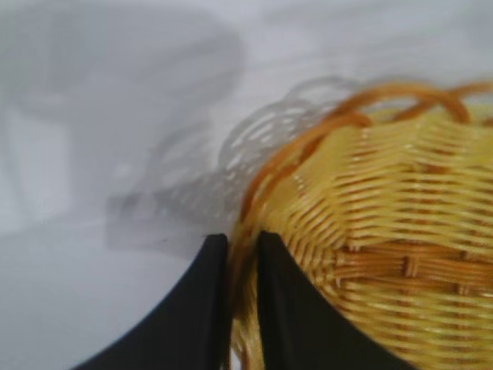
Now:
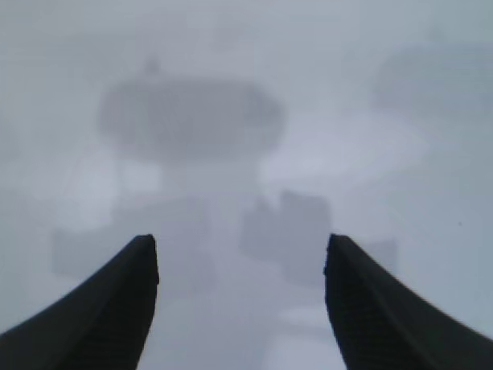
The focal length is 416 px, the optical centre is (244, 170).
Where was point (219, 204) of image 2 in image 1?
out of view
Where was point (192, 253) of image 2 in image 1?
out of view
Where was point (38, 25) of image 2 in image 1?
out of view
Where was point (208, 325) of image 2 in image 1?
out of view
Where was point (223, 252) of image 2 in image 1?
out of view
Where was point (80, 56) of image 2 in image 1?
out of view
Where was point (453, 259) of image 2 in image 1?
out of view
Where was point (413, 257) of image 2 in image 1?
out of view
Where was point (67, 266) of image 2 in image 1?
out of view
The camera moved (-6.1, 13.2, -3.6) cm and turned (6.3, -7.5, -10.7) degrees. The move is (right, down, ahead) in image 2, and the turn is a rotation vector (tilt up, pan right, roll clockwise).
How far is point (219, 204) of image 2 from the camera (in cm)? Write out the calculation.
Same point in image 1: out of view, so can't triangulate
Depth: about 21.4 cm
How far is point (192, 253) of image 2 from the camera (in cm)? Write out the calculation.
Same point in image 1: out of view, so can't triangulate
Depth: about 21.7 cm
